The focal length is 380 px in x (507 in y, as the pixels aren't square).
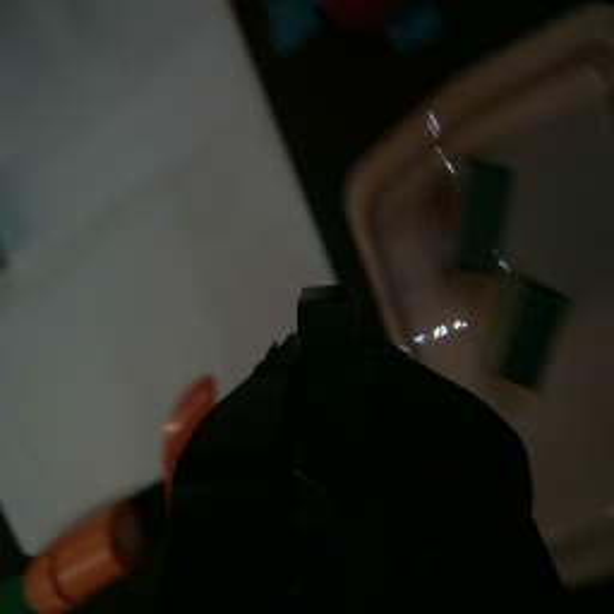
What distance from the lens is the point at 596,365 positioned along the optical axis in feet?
0.663

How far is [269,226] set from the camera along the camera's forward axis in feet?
0.713

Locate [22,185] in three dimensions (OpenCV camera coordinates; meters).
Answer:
(-0.181, -0.058, 0.235)

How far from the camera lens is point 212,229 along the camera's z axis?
0.729ft

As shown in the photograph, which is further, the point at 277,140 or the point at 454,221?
the point at 277,140

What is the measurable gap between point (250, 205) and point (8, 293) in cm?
17.2

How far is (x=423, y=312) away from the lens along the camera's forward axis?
211mm

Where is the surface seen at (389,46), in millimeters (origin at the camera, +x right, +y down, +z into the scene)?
(43, -103, 197)

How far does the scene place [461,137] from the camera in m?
0.196

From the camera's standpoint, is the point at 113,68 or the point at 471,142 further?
the point at 113,68

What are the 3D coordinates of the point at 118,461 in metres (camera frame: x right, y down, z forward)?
(-0.129, 0.078, 0.252)

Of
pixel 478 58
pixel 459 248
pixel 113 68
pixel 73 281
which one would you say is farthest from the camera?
pixel 73 281

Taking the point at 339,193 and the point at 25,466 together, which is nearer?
the point at 339,193

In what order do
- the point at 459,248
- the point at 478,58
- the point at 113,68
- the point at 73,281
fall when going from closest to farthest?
the point at 459,248
the point at 478,58
the point at 113,68
the point at 73,281

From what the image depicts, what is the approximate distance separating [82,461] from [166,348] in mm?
91

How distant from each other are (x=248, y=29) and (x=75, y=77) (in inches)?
4.23

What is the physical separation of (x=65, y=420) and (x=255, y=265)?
15.7cm

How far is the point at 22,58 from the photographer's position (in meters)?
0.224

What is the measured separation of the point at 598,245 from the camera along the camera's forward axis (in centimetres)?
19.4

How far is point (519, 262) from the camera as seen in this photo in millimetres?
200

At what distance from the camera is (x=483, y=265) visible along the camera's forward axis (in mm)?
169

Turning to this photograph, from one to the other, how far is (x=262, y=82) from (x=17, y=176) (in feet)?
0.535

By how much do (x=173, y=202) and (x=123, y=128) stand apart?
0.044 m
